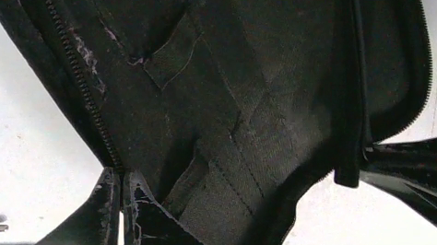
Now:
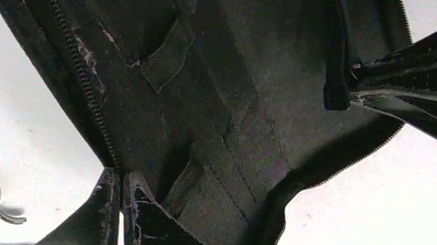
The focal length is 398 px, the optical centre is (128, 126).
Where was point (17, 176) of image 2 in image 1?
[2, 181]
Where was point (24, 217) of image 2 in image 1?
[6, 225]
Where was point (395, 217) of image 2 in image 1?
[375, 239]
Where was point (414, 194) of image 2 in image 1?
[395, 217]
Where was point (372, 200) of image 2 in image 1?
[354, 221]
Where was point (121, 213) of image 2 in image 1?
on the gripper
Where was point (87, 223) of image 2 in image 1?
on the gripper
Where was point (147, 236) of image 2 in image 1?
on the gripper
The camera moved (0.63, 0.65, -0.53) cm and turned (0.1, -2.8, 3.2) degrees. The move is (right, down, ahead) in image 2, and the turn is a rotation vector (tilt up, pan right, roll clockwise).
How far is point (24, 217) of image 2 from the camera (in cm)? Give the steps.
Match in image 1: (6, 225)
Lens distortion: small
Corrected for the turn = (6, 225) rotated by (-0.1, 2.8, -3.2) degrees = (33, 230)
Parallax in y = 230 - 217 = 13 px
Pixels from centre = 230 - 126 = 104 px
Depth = (focal length * move down - pixels from centre * move ahead) / parallax = (398 * 0.65 - 104 * (-0.53)) / 13 = (258.7 - (-55.12)) / 13 = 313.82 / 13 = 24.1 cm
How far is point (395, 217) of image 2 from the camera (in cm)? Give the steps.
Match in image 1: (375, 239)
Lens distortion: small
Corrected for the turn = (375, 239) rotated by (-0.1, 2.8, -3.2) degrees = (409, 228)
Parallax in x = 409 - 395 = 14 px
Pixels from centre = 409 - 128 = 281 px
Depth = (focal length * move right - pixels from centre * move ahead) / parallax = (398 * 0.63 - 281 * (-0.53)) / 14 = (250.74 - (-148.93)) / 14 = 399.67 / 14 = 28.5 cm
